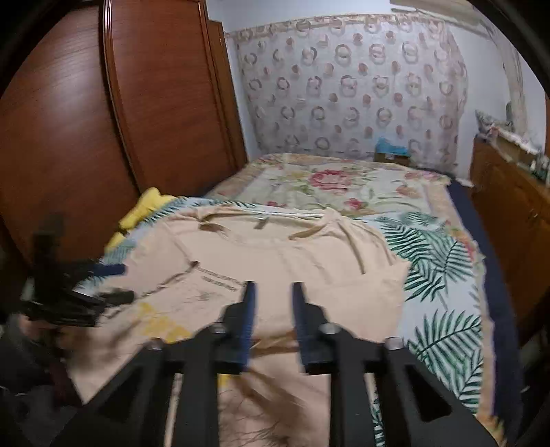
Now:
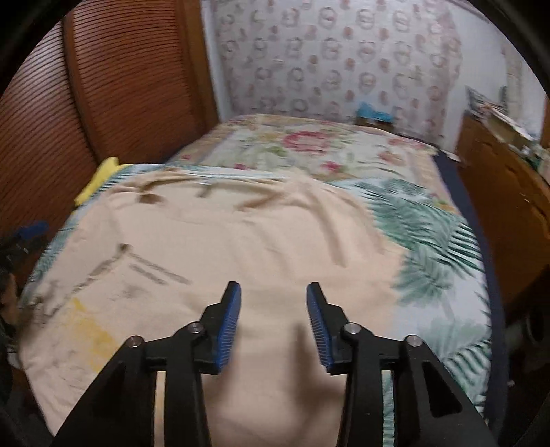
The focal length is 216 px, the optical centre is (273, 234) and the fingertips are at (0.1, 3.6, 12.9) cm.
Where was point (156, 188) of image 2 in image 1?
[215, 219]
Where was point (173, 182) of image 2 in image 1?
[230, 215]
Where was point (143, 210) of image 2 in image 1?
[207, 236]
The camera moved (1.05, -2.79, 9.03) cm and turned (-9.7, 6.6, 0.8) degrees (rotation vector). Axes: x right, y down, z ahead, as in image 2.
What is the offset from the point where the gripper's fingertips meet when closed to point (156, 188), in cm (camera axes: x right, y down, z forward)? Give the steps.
Match in image 1: (215, 219)
Lens distortion: too large to triangulate
Depth ~ 28.1 cm
Right of the camera ~ -17.3 cm
Down from the camera ~ -6.9 cm
From the fingertips = (right, down, depth) - fingertips = (-17.3, -6.9, 28.1) - (0.1, 3.6, 12.9) = (-17.4, -10.5, 15.2) cm
Between the fingers? no
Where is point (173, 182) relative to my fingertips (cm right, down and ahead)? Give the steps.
Match in image 1: (230, 215)
Lens distortion: too large to triangulate
Depth ~ 28.5 cm
Right of the camera ~ -14.7 cm
Down from the camera ~ -7.7 cm
From the fingertips = (right, down, depth) - fingertips = (-14.7, -7.7, 28.5) - (0.1, 3.6, 12.9) = (-14.8, -11.3, 15.6) cm
Between the fingers? no
